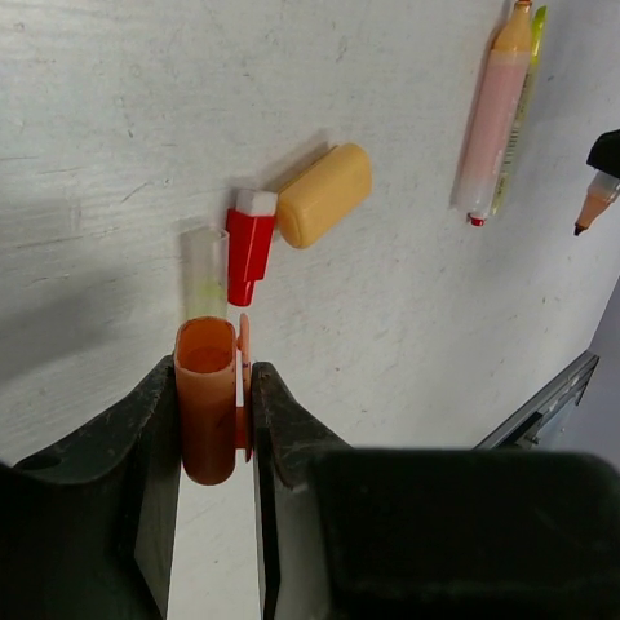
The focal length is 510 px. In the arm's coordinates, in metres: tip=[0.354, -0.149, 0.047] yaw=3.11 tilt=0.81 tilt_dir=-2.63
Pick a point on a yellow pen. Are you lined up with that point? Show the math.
Yellow pen: at (539, 22)
Going straight down, the gripper lands at: (152, 326)
Error right in the image ≈ 0.227 m
Error up in the image ≈ 0.093 m
Image right, in the arm's axes = (cos(yaw), sin(yaw)) = (cos(3.11), sin(3.11)) = (-1.000, 0.032)
Image up, in the arm's axes = (-sin(yaw), cos(yaw)) = (-0.032, -1.000)
Move = error right × image right + error up × image up = 0.227 × (-1.000, 0.032) + 0.093 × (-0.032, -1.000) = (-0.230, -0.086) m
Goal = tip + move = (0.354, -0.149) + (-0.230, -0.086) = (0.124, -0.235) m
Length of the move = √((-0.230)² + (-0.086)²) = 0.246 m
Lined up (within 0.02 m)? 0.246 ≥ 0.02, so no
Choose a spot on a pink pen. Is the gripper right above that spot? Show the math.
Pink pen: at (508, 65)
Going straight down, the gripper lands at: (152, 326)
Error right in the image ≈ 0.194 m
Error up in the image ≈ 0.075 m
Image right, in the arm's axes = (cos(yaw), sin(yaw)) = (cos(3.11), sin(3.11)) = (-1.000, 0.032)
Image up, in the arm's axes = (-sin(yaw), cos(yaw)) = (-0.032, -1.000)
Move = error right × image right + error up × image up = 0.194 × (-1.000, 0.032) + 0.075 × (-0.032, -1.000) = (-0.196, -0.069) m
Goal = tip + move = (0.354, -0.149) + (-0.196, -0.069) = (0.158, -0.218) m
Length of the move = √((-0.196)² + (-0.069)²) = 0.208 m
Lined up (within 0.02 m)? 0.208 ≥ 0.02, so no
